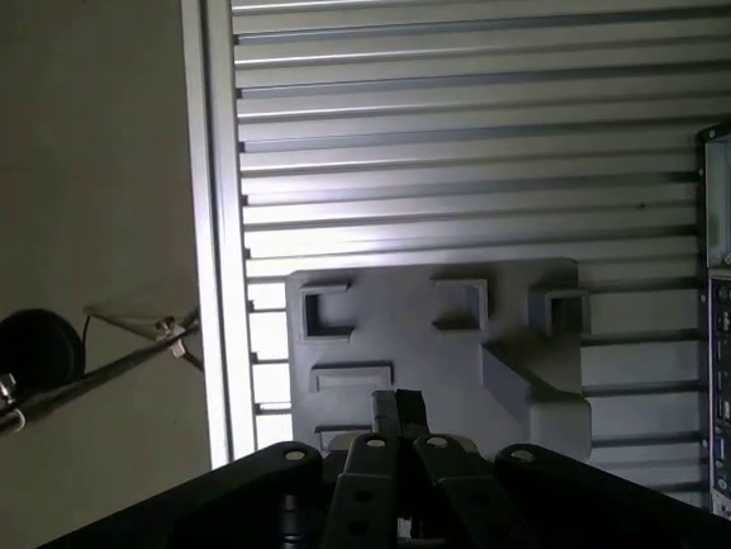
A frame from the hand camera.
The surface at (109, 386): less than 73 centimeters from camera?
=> No
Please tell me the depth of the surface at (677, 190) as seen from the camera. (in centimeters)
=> 37.3 centimeters
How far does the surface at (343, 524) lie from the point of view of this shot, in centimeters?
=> 8.4 centimeters
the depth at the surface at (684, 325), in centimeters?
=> 37.9 centimeters
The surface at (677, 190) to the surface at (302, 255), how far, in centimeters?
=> 28.4 centimeters
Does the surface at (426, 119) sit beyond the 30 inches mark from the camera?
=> No
